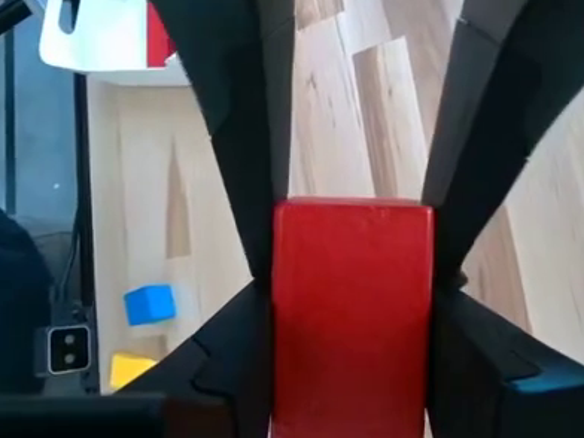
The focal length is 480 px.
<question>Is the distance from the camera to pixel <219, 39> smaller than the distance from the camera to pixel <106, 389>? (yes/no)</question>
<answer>Yes</answer>
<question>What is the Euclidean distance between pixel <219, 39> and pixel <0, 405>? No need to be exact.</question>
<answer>54 millimeters</answer>
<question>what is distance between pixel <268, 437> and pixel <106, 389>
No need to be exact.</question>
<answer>451 millimeters</answer>
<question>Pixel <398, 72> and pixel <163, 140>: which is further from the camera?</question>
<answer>Pixel <163, 140></answer>
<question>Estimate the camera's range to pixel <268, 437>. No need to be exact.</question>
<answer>90 millimeters</answer>
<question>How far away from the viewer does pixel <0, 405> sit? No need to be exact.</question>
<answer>36 millimeters</answer>
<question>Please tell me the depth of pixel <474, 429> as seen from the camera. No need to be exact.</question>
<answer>65 millimeters</answer>
